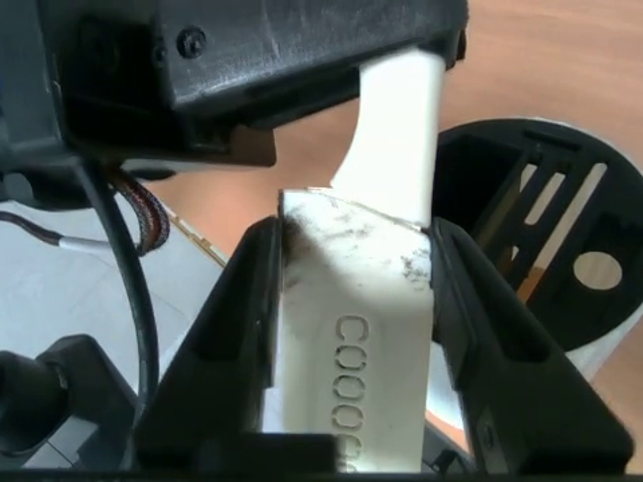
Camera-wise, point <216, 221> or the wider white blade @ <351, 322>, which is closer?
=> the wider white blade @ <351, 322>
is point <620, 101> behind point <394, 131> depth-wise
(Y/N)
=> Y
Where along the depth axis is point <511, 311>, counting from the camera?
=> 9.1 cm
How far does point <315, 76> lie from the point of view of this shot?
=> 11.0 cm
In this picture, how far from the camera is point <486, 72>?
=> 58.1 cm
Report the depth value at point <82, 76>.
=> 10.1 cm
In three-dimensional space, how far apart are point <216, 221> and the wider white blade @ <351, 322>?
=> 48.1 cm
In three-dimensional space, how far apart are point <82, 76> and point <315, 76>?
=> 5.4 cm
